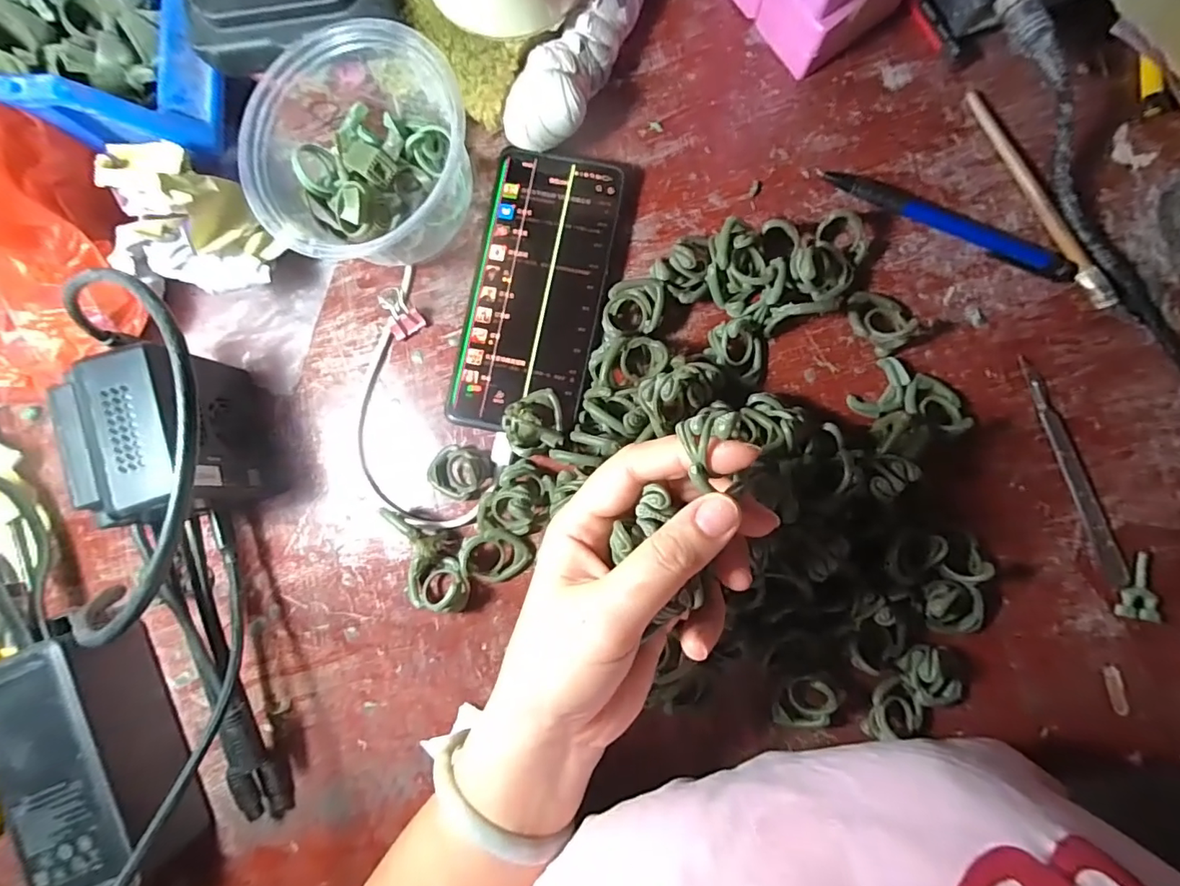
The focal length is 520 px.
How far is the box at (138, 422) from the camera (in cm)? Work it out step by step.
Opposite edges: (52, 425), (266, 425)
True size across the view ≈ 11.2 cm
Size in pixels = 266 - 52 = 214 px
Depth = focal length * true size / size in pixels = 520 * 11.2 / 214 = 27.2 cm
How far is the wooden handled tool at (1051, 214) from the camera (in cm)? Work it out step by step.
Opposite edges: (965, 93), (1111, 307)
True size across the view ≈ 14.2 cm
Size in pixels = sqrt((1111 - 965)^2 + (307 - 93)^2) = 259 px
Depth = focal length * true size / size in pixels = 520 * 14.2 / 259 = 28.5 cm
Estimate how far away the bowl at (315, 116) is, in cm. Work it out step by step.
Opposite edges: (353, 18), (353, 260)
True size across the view ≈ 12.9 cm
Size in pixels = 260 - 18 = 242 px
Depth = focal length * true size / size in pixels = 520 * 12.9 / 242 = 27.7 cm
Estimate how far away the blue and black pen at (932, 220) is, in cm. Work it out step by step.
Opposite edges: (821, 170), (1074, 274)
True size across the view ≈ 15.3 cm
Size in pixels = sqrt((1074 - 821)^2 + (274 - 170)^2) = 274 px
Depth = focal length * true size / size in pixels = 520 * 15.3 / 274 = 29.0 cm
